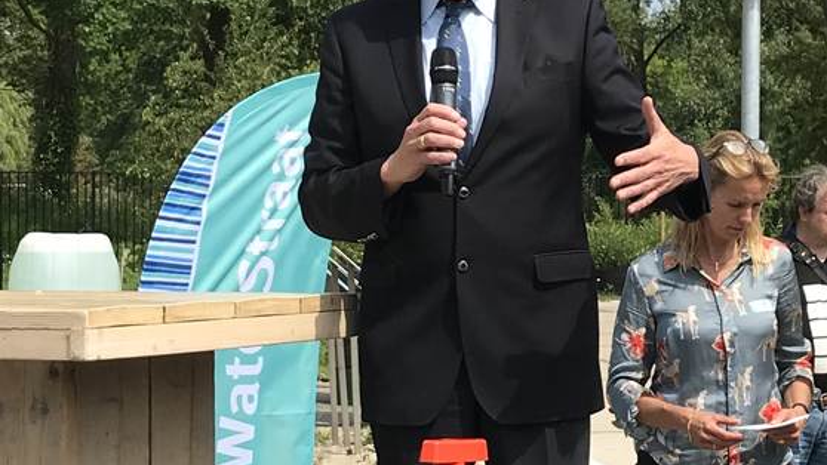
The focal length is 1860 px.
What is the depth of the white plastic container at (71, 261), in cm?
493.0
